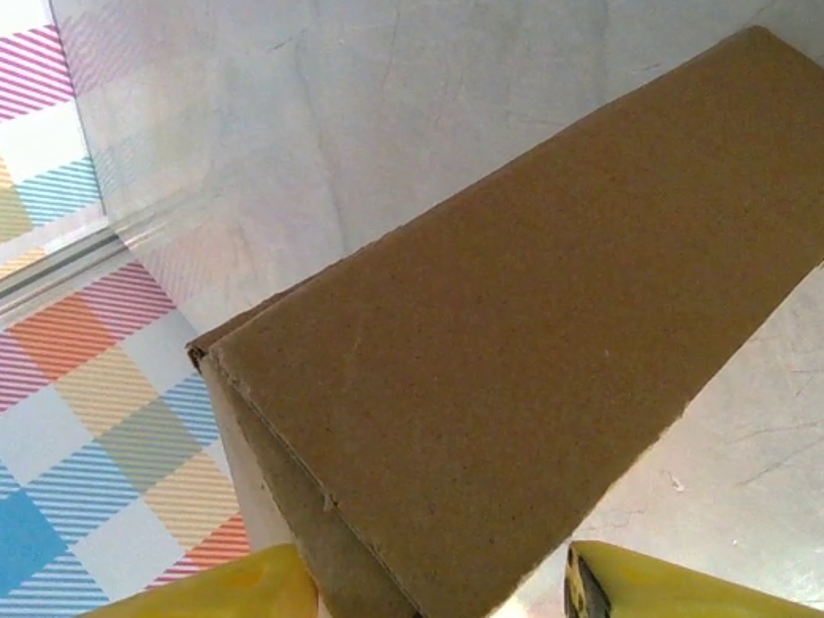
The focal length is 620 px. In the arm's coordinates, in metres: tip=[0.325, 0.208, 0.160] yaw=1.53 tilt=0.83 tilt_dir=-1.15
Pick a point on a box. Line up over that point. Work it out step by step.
Box: at (566, 320)
Spot straight below the gripper: (441, 572)
Offset right in the image ≈ -0.008 m, ignoring height (the point only appears right of the landing spot because of the viewpoint)
Offset up in the image ≈ 0.022 m
Image right, in the arm's axes = (cos(yaw), sin(yaw)) = (cos(1.53), sin(1.53)) = (0.041, 0.999)
Image up, in the arm's axes = (-sin(yaw), cos(yaw)) = (-0.999, 0.041)
Move = offset right × image right + offset up × image up = -0.008 × (0.041, 0.999) + 0.022 × (-0.999, 0.041) = (-0.022, -0.007) m
Goal = tip + move = (0.325, 0.208) + (-0.022, -0.007) = (0.303, 0.201) m
Length of the move = √((-0.022)² + (-0.007)²) = 0.023 m
Already lined up (within 0.02 m)? 0.023 ≥ 0.02, so no
